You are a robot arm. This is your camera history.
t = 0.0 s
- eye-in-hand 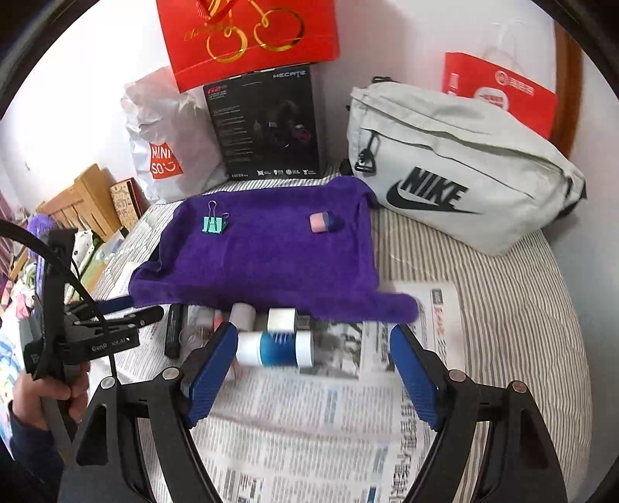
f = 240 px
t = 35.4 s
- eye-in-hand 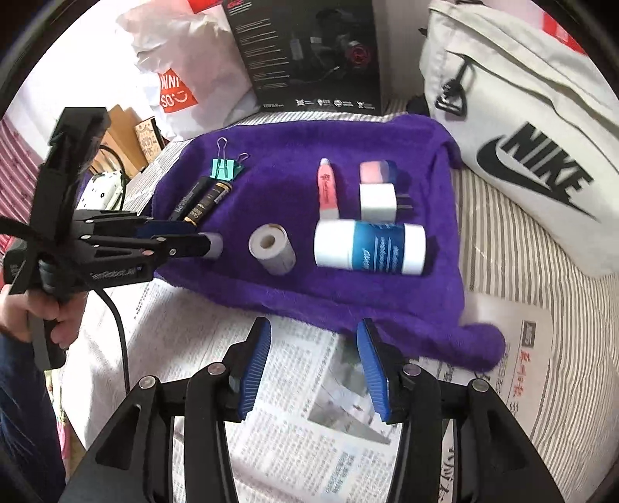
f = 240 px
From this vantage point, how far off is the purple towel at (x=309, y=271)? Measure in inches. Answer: 7.4 inches
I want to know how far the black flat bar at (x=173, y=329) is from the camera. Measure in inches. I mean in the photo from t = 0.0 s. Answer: 10.1 inches
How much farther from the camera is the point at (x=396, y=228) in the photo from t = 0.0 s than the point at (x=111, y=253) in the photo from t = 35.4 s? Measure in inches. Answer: 9.4 inches
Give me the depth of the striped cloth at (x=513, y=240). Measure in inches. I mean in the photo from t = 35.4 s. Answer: 6.6 inches
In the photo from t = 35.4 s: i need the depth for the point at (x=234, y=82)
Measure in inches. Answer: 11.4 inches
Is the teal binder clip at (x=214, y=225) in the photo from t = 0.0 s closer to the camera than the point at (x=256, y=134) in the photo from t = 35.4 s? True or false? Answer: False
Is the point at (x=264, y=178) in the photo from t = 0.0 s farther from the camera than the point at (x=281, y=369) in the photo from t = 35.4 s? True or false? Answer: True
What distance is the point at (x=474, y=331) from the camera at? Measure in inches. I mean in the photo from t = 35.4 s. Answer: 4.4 inches
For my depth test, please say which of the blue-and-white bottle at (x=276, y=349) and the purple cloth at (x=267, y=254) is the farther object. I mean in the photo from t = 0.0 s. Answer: The purple cloth
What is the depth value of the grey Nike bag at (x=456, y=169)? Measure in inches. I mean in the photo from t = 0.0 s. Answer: 10.1 inches
